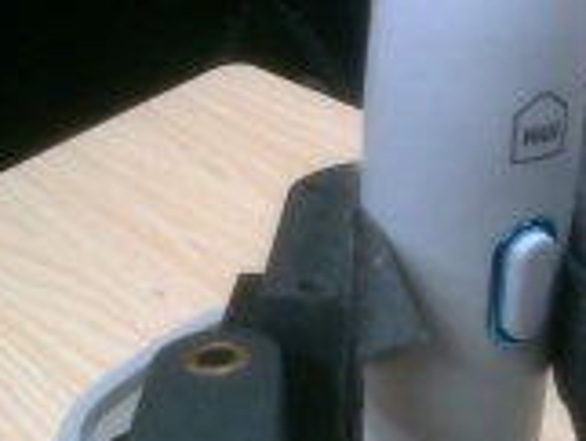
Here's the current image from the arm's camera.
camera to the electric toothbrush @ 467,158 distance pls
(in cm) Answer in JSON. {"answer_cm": 8.0}
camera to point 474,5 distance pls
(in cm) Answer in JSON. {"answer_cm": 7.4}
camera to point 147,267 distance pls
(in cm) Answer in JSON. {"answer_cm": 45.1}
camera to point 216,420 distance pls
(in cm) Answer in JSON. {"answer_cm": 6.3}
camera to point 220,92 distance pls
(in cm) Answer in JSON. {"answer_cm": 59.5}
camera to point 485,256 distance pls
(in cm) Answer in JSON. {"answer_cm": 8.4}
